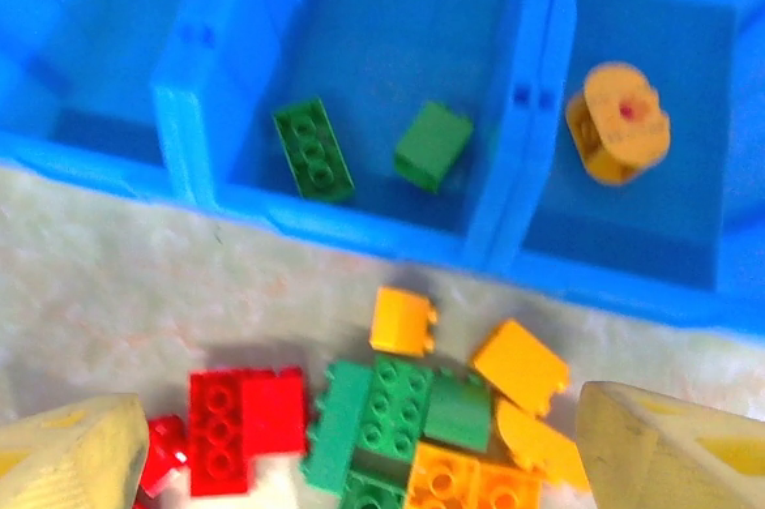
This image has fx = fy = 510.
**Question:** Excluding the object nearer the right edge of the view, which one remains, the orange lego at column 513, row 359 or the long green lego at column 325, row 467?
**Answer:** the long green lego

**Question:** From the camera's view, the orange lego at column 513, row 359 is on which side of the long green lego at column 325, row 467: right or left?
**Answer:** right

